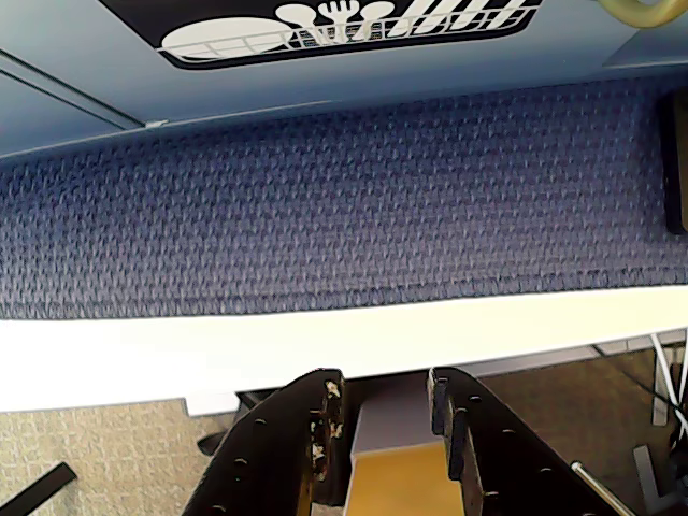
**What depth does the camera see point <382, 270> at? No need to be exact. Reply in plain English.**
Point <382, 270> sits about 0.28 m away.

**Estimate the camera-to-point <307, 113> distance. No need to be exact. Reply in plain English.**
Roughly 0.28 m from the viewpoint.

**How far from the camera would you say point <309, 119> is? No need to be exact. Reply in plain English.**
About 0.28 m.

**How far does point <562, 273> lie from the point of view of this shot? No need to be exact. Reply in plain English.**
0.28 m from the camera.

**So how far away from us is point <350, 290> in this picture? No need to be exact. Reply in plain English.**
The camera is 0.28 m from point <350, 290>.

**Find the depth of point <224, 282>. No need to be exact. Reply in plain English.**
Point <224, 282> sits about 0.28 m away.

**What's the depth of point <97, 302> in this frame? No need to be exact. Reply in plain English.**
0.29 m or so.

